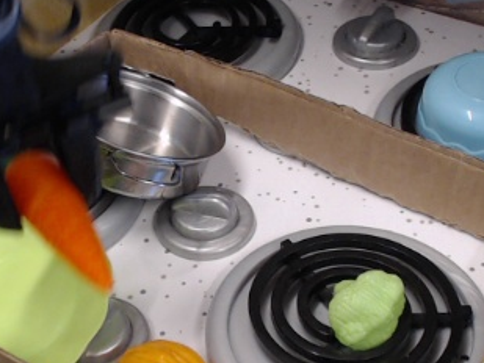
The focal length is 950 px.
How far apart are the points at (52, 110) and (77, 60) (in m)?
0.025
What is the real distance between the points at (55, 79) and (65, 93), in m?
0.010
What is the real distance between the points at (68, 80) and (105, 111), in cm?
2.5
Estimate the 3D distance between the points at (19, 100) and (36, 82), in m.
0.018
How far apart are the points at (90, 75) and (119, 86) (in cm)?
1.9
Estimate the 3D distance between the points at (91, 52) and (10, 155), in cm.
5.5
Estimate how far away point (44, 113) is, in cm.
40.4
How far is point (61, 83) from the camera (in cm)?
38.7
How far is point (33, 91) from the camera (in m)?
0.374
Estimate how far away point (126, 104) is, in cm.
40.9
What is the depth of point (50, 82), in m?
0.388
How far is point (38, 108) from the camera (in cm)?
38.2
